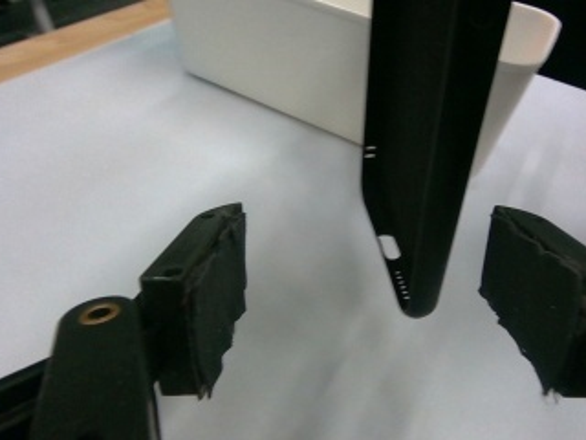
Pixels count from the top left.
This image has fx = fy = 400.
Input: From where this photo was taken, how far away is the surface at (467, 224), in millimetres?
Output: Roughly 251 millimetres from the viewpoint.
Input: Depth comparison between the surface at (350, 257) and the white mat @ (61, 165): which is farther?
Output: The white mat @ (61, 165) is deeper.
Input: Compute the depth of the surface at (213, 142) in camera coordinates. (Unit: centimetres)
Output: It's about 29.8 centimetres away.
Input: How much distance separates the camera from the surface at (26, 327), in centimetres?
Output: That's 19.8 centimetres.
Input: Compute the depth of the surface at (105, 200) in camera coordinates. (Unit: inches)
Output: Estimated at 10.0 inches.
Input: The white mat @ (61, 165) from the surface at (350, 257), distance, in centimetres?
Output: About 19.9 centimetres.
